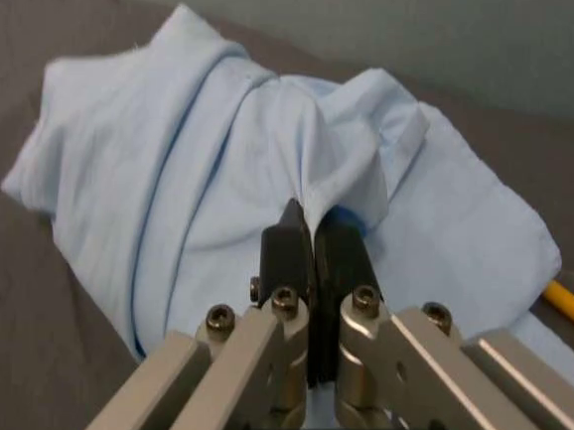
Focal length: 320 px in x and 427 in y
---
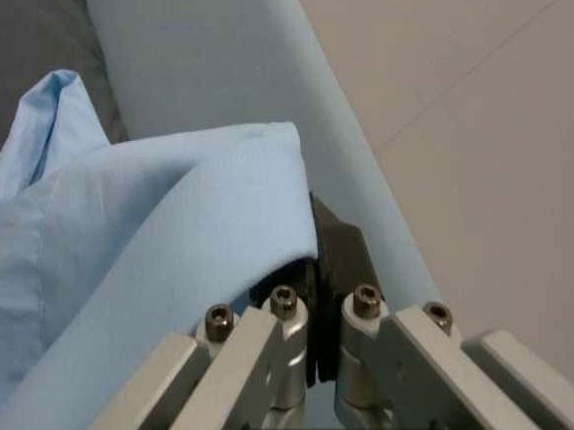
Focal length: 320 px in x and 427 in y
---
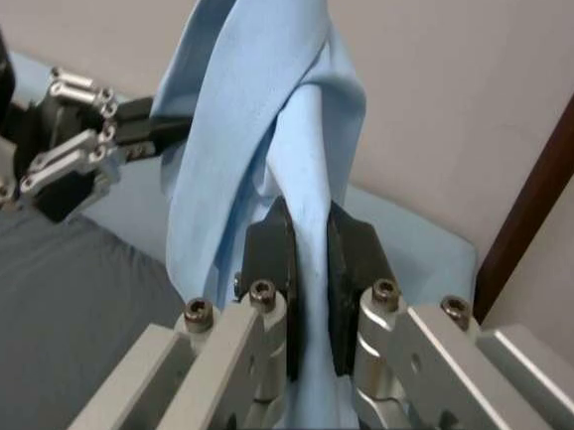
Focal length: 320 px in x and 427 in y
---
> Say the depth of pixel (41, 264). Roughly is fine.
I'd estimate 106 centimeters.
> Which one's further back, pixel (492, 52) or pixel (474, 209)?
Pixel (474, 209) is the more distant one.
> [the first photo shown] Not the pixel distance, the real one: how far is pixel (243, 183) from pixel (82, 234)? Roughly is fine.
~10 centimeters
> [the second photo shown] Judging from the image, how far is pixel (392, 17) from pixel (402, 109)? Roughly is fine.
approx 11 centimeters
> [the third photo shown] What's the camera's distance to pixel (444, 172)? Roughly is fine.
Approximately 67 centimeters.
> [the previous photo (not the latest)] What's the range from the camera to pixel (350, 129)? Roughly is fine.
Looks like 53 centimeters.
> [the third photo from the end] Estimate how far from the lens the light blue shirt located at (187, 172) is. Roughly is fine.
That's 16 centimeters.
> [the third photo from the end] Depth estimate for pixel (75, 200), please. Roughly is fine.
The depth is 18 centimeters.
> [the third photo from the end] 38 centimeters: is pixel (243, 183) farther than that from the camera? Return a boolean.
false
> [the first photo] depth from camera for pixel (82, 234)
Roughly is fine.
18 centimeters or so.
